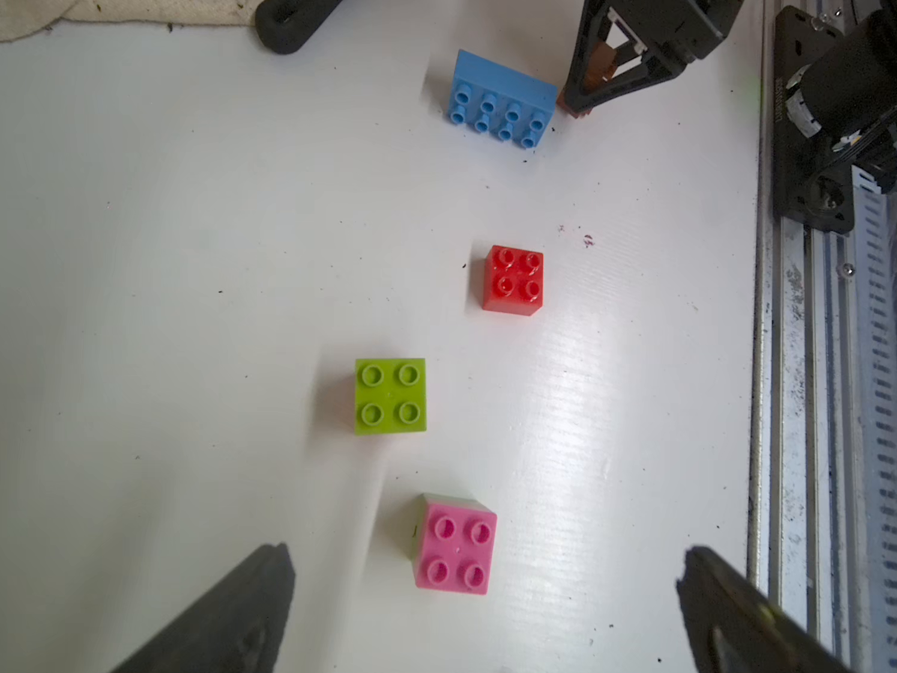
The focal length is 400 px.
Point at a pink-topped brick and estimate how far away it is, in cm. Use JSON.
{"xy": [458, 544], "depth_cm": 17.6}
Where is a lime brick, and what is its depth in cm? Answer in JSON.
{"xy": [390, 397], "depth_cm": 18.1}
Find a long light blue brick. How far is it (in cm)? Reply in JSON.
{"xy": [500, 101], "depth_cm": 24.4}
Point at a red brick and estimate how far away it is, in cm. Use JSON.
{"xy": [514, 280], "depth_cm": 22.7}
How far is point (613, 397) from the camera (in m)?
0.252
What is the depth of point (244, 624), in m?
0.078
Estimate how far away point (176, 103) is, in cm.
22.2
